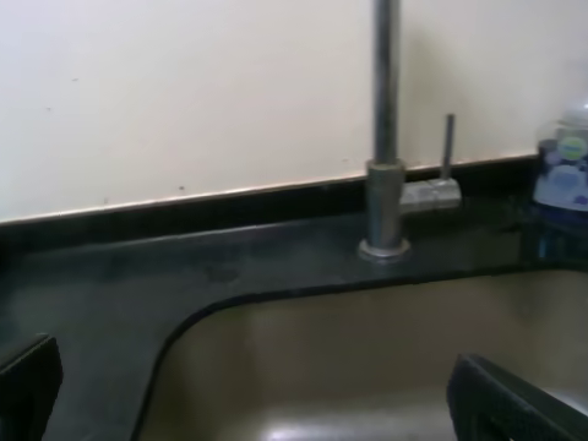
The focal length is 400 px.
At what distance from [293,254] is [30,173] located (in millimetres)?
331

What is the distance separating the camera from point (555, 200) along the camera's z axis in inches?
17.74

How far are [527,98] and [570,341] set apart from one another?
0.268 meters

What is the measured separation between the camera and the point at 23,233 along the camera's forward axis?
0.470m

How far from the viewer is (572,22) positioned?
45.8cm

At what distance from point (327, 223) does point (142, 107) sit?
0.824 ft

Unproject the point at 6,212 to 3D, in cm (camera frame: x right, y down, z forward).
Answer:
(-36.2, -1.0, 47.0)

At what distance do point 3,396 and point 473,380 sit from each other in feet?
0.318

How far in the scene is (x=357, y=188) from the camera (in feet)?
1.591

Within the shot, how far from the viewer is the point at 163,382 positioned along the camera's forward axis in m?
0.301

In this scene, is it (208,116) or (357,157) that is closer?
(208,116)

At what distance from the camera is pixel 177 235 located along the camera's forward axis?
1.605ft

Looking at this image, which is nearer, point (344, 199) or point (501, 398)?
point (501, 398)

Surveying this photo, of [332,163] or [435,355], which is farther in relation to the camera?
[332,163]

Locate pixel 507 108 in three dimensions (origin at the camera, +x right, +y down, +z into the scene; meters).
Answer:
(0.246, -0.130, 0.491)

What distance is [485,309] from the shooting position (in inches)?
15.72

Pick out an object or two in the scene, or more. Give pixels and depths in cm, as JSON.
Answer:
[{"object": "tall chrome tap", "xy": [386, 123], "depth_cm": 37.1}, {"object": "blue soap bottle", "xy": [582, 159], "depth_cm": 42.3}]

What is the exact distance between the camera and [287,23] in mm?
420
